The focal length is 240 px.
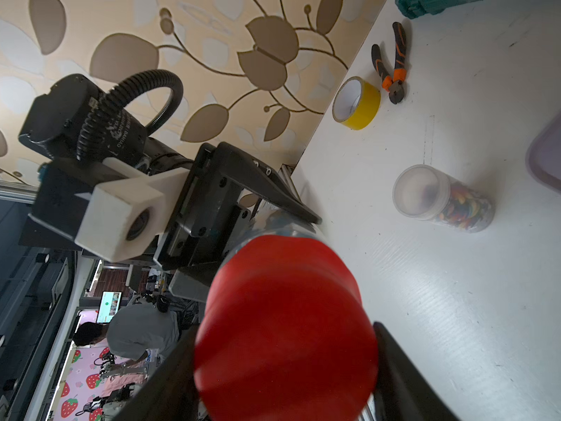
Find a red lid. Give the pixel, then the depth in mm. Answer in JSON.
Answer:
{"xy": [285, 327], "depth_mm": 75}

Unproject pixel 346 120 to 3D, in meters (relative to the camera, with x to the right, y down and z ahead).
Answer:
(0.137, -0.174, 0.487)

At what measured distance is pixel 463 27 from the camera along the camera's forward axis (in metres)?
0.35

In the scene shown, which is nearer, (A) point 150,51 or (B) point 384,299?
(B) point 384,299

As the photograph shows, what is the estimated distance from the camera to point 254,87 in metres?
0.62

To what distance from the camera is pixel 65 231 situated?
0.337ft

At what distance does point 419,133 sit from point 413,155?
3.5cm

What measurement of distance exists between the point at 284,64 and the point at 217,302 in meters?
0.65

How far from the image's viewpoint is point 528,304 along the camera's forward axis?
25.2cm

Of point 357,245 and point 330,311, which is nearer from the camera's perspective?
point 330,311

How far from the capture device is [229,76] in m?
0.59

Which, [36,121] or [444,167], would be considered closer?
[36,121]

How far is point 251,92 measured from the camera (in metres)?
0.63

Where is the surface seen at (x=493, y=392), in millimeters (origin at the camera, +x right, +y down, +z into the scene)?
(235, 188, 266)

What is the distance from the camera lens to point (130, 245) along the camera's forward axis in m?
0.11

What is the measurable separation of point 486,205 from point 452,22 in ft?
0.94

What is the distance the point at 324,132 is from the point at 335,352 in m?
0.60

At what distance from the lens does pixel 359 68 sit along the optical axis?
0.55 m
